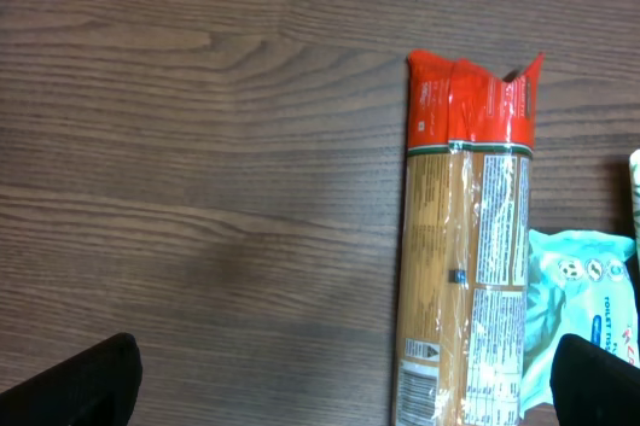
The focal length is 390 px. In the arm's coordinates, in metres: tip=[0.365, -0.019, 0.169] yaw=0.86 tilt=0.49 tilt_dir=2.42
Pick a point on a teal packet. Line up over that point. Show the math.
Teal packet: at (581, 301)
Spot straight below the gripper: (334, 276)
Gap right in the image ≈ 0.152 m
Gap up in the image ≈ -0.011 m
Image right, in the arm's axes = (cos(yaw), sin(yaw)) = (cos(0.86), sin(0.86)) = (0.652, 0.758)
Image up, in the arm's axes = (-sin(yaw), cos(yaw)) = (-0.758, 0.652)
Move = gap right × image right + gap up × image up = 0.152 × (0.652, 0.758) + (-0.011) × (-0.758, 0.652) = (0.107, 0.108) m
New position = tip + move = (0.365, -0.019) + (0.107, 0.108) = (0.472, 0.089) m
Length of the move = √(0.107² + 0.108²) = 0.152 m
Lined up already (within 0.02 m)? 0.152 ≥ 0.02, so no
